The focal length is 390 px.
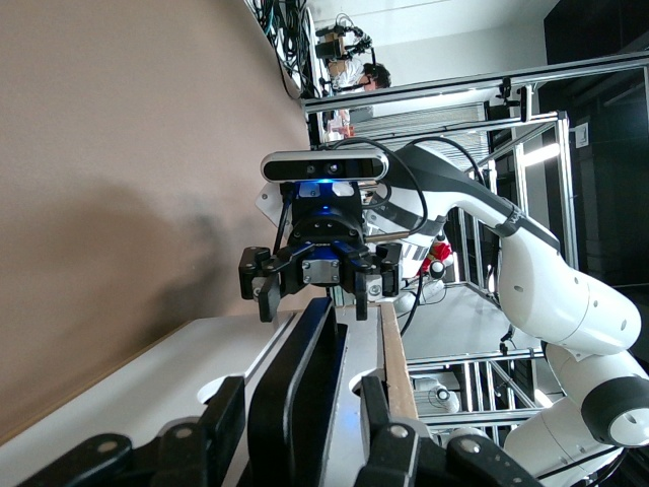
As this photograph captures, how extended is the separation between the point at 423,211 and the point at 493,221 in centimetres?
11.8

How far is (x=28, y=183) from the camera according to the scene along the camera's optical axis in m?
0.23

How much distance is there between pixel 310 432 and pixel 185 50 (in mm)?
480

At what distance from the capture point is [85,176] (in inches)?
11.11

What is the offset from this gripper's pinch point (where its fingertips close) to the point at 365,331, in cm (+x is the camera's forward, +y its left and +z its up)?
(11.0, -3.7, 0.4)

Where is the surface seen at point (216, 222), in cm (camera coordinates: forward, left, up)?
(51.2, 14.5, 3.3)

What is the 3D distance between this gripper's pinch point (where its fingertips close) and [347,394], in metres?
0.03

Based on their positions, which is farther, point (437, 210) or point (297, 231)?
point (437, 210)

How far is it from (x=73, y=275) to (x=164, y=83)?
24.5cm

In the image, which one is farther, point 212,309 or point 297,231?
point 212,309

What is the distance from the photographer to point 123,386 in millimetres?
247

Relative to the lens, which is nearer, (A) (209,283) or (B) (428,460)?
(B) (428,460)

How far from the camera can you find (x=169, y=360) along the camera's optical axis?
0.934ft

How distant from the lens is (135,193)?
341 mm

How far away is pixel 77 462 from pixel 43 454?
0.378 feet

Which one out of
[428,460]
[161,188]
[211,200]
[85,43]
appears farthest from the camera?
[211,200]

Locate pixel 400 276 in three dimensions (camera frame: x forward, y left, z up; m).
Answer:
(0.324, -0.059, -0.023)

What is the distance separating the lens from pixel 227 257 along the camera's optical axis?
1.767 feet

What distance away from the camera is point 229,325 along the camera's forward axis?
14.03 inches

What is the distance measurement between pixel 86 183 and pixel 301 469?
0.26 m

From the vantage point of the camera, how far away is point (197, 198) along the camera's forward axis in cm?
46.4

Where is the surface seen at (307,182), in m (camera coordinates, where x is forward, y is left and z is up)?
(0.327, 0.017, 0.055)

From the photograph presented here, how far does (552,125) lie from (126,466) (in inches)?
88.77

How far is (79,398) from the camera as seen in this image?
0.23 metres

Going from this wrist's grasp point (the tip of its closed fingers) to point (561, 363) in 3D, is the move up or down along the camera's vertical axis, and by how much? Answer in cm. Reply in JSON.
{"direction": "down", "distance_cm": 11.1}

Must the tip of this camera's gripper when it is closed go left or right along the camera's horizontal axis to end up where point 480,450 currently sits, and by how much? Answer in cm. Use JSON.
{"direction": "right", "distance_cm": 5.1}

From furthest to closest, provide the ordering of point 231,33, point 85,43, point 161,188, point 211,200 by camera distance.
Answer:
point 231,33, point 211,200, point 161,188, point 85,43
